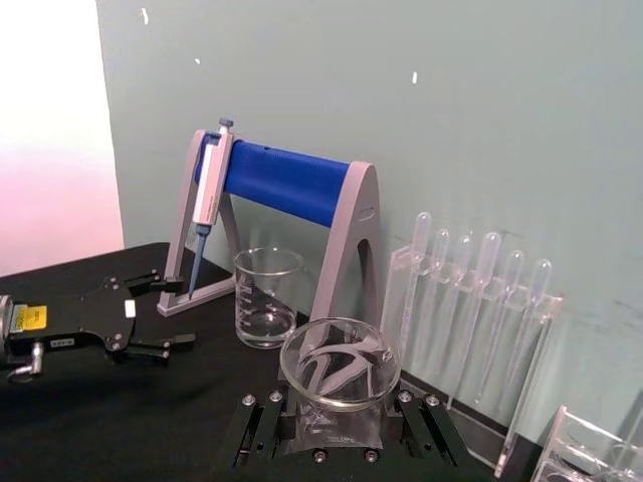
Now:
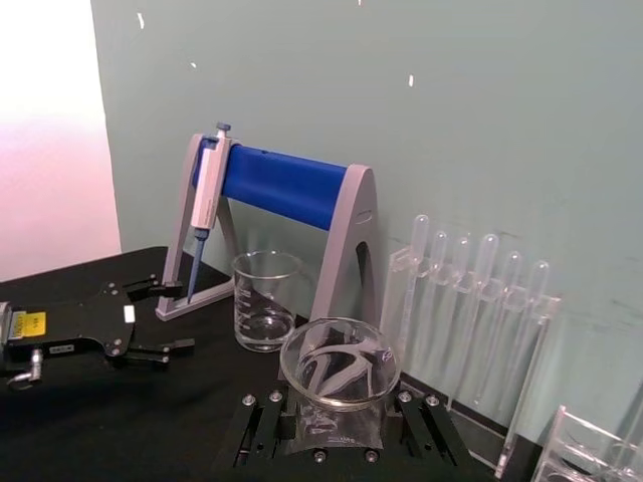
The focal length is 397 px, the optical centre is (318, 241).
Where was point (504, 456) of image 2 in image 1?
[504, 455]
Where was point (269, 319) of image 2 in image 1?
[270, 316]
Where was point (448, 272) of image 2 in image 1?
[450, 270]
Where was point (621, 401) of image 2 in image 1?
[622, 402]
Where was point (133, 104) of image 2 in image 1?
[136, 100]
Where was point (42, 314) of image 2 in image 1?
[43, 308]
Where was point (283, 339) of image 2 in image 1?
[284, 337]
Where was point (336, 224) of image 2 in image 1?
[337, 221]
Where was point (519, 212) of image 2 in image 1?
[522, 211]
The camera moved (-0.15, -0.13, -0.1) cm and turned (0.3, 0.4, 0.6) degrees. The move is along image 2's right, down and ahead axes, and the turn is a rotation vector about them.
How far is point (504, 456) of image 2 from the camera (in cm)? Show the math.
Same point in image 1: (504, 455)
Lens distortion: small
With the camera's turn undone = (504, 455) rotated by (-0.3, -0.4, -0.6) degrees = (503, 455)
Shift in x = 503 - 504 = -1 px, too small to triangulate
Depth by eye ≈ 38.6 cm
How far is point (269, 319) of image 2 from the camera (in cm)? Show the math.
Same point in image 1: (270, 316)
Lens distortion: small
With the camera's turn undone = (270, 316) rotated by (-0.3, -0.4, -0.6) degrees = (268, 319)
Shift in x = 268 - 269 = -1 px, too small to triangulate
Depth by eye ≈ 53.0 cm
